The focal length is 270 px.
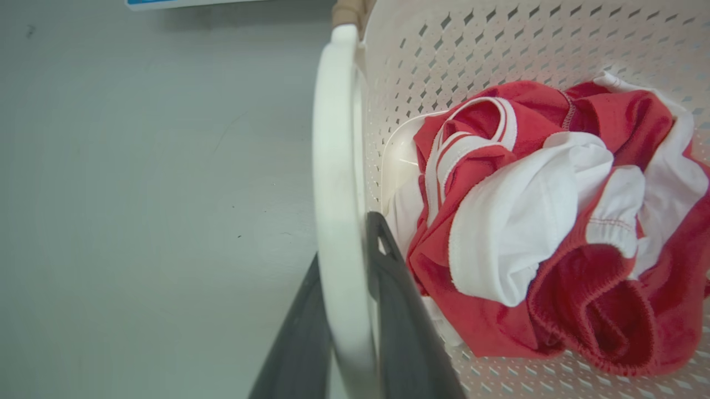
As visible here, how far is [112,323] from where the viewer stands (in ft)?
0.75

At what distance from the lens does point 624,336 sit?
137 millimetres

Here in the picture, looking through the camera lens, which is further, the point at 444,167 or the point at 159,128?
the point at 159,128

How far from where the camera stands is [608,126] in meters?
0.16

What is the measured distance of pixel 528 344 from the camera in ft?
0.49

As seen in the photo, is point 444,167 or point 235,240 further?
point 235,240

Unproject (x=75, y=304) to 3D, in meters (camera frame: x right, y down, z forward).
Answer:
(-0.250, 0.084, 0.229)

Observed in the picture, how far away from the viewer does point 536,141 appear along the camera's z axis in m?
0.16

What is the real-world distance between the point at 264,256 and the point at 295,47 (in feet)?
0.65

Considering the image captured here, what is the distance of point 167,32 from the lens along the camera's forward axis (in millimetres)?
258

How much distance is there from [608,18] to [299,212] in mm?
252

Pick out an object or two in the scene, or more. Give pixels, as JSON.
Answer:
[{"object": "blue-edged strip", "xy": [166, 4]}]

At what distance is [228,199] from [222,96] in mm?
100

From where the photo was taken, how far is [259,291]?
230 millimetres

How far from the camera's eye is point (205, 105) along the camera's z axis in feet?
0.83

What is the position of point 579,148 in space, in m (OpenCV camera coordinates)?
(0.117, -0.033, 0.136)

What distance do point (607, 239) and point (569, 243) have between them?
0.048 feet
